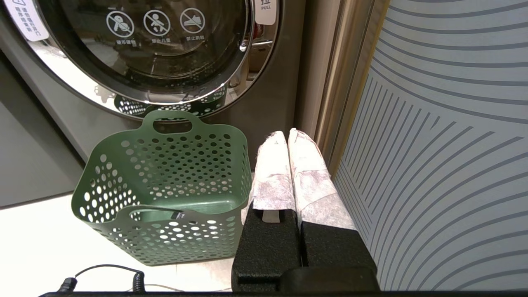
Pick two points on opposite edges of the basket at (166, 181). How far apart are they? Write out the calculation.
True size ≈ 40.9 cm
Edges: (142, 262), (188, 112)
Size in pixels = sqrt((188 - 142)^2 + (262 - 112)^2) = 157 px
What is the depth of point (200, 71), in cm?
65.9
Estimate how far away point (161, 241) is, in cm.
59.9
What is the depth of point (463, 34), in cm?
20.2
